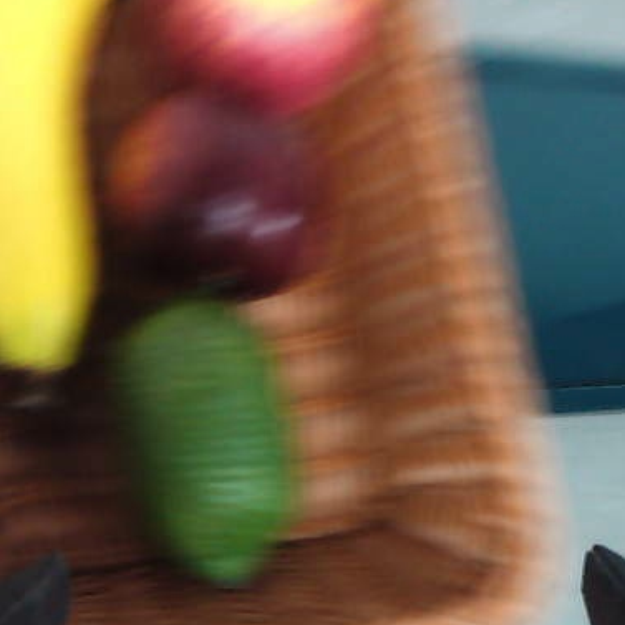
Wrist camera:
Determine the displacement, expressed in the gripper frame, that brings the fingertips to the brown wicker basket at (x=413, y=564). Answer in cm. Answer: right: 2.6; down: 6.6; forward: 10.2
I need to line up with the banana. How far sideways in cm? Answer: left: 9.4
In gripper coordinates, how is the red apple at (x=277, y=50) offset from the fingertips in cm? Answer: left: 1.7; up: 8.8; forward: 14.9
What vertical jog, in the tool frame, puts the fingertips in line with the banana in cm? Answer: up: 8.7
